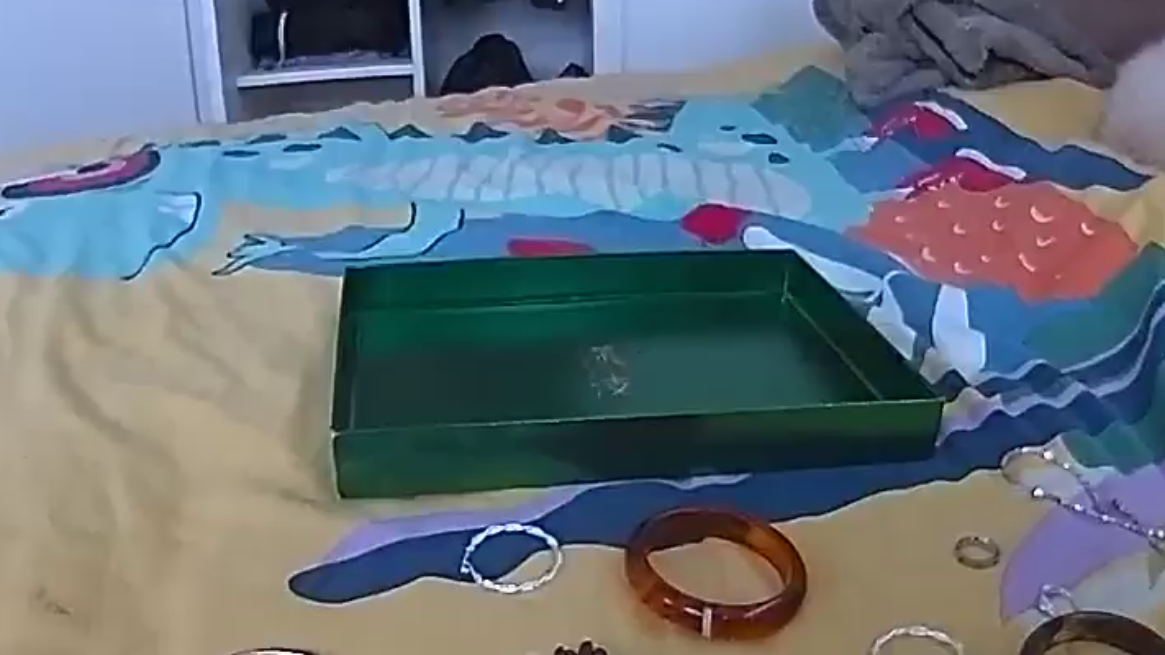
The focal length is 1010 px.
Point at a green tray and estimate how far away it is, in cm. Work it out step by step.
Location: (571, 367)
Edges: (334, 384), (888, 346)
Apparent size = √((888 - 334)² + (384 - 346)²) = 555 px
Physical size ≈ 31.7 cm
Depth = focal length × physical size / apparent size = 1010 × 31.7 / 555 = 57.7 cm
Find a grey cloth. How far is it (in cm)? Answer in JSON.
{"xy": [916, 28], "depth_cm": 95.1}
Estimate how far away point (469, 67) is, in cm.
194.2
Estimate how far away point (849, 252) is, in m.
0.661
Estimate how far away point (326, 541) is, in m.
0.443
